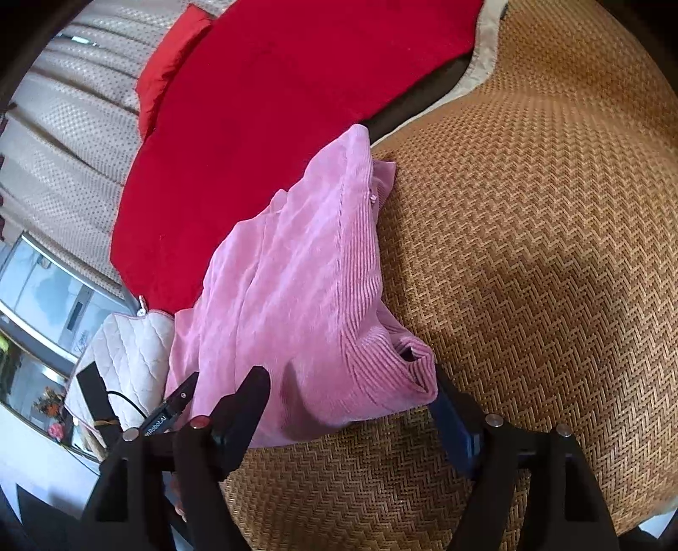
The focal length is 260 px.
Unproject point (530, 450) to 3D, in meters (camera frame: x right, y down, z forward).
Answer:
(0.062, 0.051, 0.057)

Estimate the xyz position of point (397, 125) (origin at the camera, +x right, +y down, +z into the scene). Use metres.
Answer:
(0.086, -0.260, 0.340)

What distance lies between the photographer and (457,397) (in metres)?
0.09

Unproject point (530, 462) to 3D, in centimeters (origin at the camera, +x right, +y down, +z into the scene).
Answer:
(6.3, 5.7, 5.7)

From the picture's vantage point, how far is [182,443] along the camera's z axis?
2.38 inches

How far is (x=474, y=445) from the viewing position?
0.07m

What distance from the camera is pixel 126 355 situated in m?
0.67

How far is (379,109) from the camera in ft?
1.06

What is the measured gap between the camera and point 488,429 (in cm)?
6.9

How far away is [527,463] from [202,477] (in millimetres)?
101

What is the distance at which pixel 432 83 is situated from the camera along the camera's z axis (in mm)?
281

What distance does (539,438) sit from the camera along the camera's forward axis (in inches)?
2.38

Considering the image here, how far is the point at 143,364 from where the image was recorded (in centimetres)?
62.7
